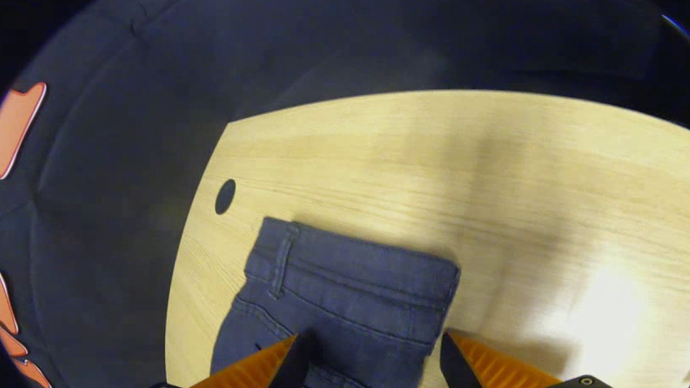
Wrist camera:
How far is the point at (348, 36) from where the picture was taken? 47cm
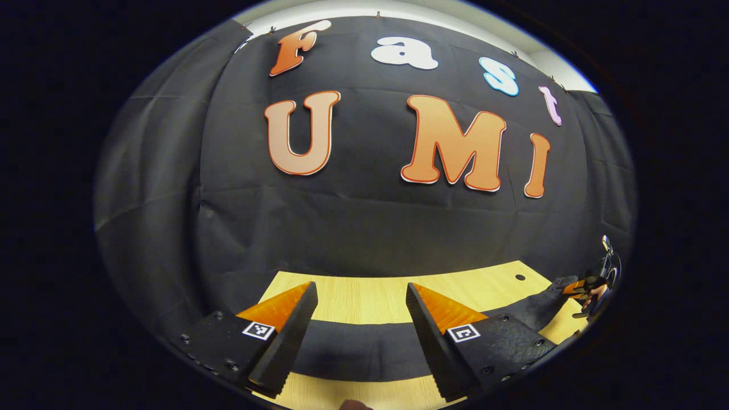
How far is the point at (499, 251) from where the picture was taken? 55cm
